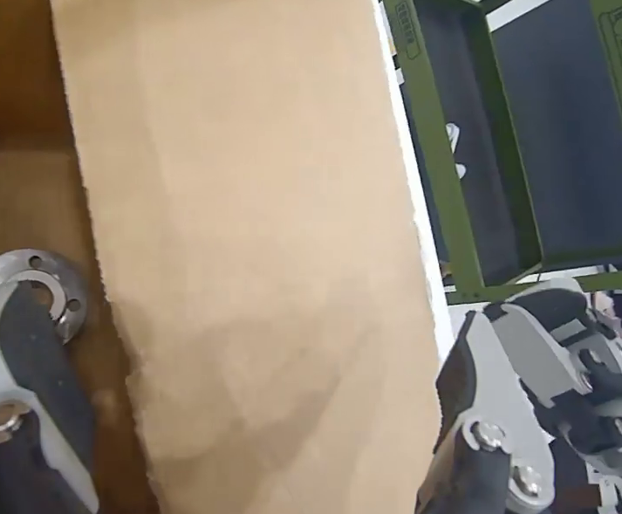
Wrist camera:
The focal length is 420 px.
Q: Any idea how far the spot at pixel x=145, y=82 is from the spot at pixel x=71, y=456?
(A) 4.6 inches
(B) 9.6 inches
A: A
Q: Estimate depth: the spot at pixel x=145, y=82.
(A) 5.5 inches
(B) 9.3 inches
A: A
Q: is the spot at pixel x=134, y=257 closer than 10 inches to the camera
(A) Yes
(B) No
A: A
Q: depth check: the spot at pixel x=71, y=456 beyond the spot at pixel x=131, y=108?
(A) No
(B) Yes
A: A
Q: I need to know which is nearer the camera, the spot at pixel x=405, y=75 or the spot at pixel x=10, y=65.
(A) the spot at pixel x=405, y=75
(B) the spot at pixel x=10, y=65
A: B
Q: Straight-line distance, the spot at pixel x=134, y=257 to the spot at pixel x=131, y=108?
(A) 3.9 inches
(B) 2.0 inches
(C) 7.6 inches
(D) 15.0 inches
A: B
Q: Depth reading at the spot at pixel x=410, y=22?
(A) 20.8 inches
(B) 34.1 inches
(C) 55.9 inches
(D) 12.7 inches
A: B
Q: From the spot at pixel x=405, y=75, how far is the spot at pixel x=410, y=22?
(A) 3.8 inches
(B) 1.9 inches
A: A
